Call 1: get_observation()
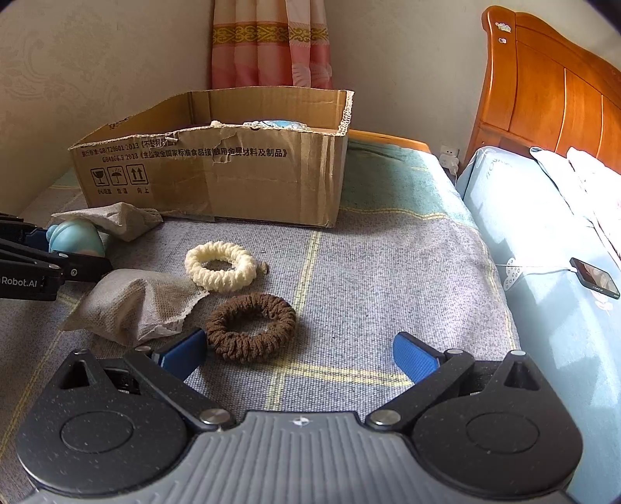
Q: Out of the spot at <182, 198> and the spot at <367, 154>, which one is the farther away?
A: the spot at <367, 154>
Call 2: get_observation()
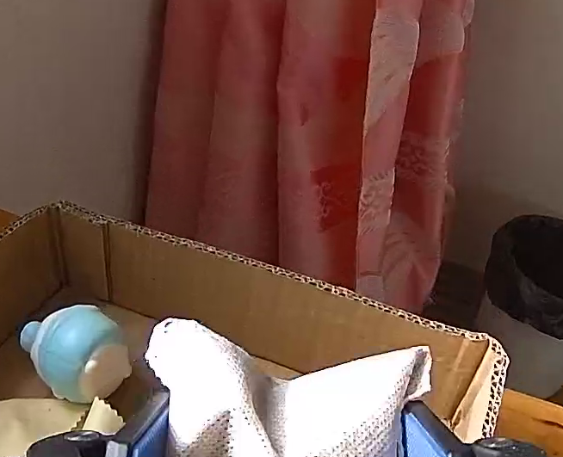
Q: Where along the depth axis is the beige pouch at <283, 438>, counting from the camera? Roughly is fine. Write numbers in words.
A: thirteen centimetres
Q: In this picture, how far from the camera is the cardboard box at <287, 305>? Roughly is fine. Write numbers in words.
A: thirty-two centimetres
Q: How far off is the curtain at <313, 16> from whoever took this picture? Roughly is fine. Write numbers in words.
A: sixty-seven centimetres
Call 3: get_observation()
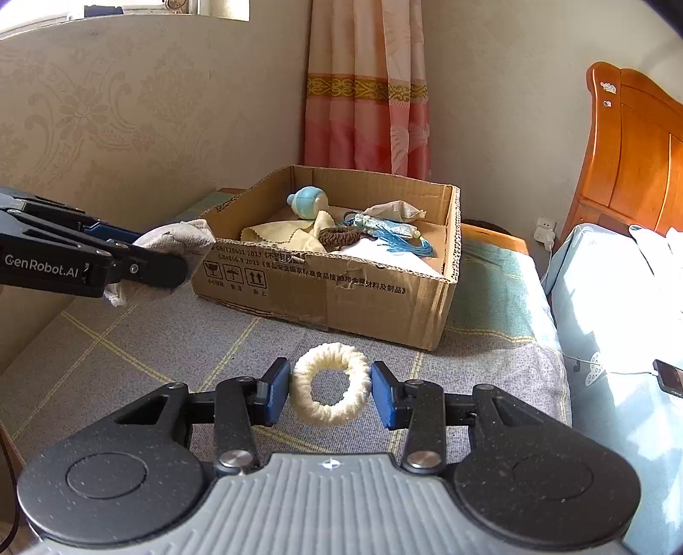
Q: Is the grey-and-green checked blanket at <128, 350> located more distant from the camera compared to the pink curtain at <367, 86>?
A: nope
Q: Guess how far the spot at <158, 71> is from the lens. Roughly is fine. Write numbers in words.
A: thirty-five centimetres
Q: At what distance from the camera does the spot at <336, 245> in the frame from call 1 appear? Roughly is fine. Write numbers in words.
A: twenty-one centimetres
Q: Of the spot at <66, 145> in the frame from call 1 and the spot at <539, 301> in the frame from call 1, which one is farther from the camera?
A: the spot at <539, 301> in the frame from call 1
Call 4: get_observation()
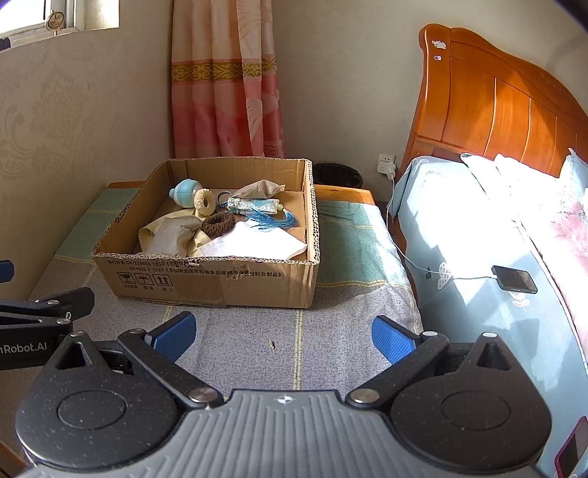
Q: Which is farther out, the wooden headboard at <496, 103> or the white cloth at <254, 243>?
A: the wooden headboard
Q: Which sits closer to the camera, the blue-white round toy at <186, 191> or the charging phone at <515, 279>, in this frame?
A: the blue-white round toy
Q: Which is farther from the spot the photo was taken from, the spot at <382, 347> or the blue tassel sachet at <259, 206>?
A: the blue tassel sachet at <259, 206>
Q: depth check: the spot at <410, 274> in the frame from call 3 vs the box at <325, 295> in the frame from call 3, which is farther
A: the box at <325, 295> in the frame from call 3
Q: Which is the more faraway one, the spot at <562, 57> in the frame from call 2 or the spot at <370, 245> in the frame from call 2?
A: the spot at <562, 57> in the frame from call 2
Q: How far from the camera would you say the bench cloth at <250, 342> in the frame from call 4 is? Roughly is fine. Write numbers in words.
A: twenty-eight centimetres
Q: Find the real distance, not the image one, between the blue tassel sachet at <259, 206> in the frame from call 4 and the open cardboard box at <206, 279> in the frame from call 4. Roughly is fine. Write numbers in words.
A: sixteen centimetres
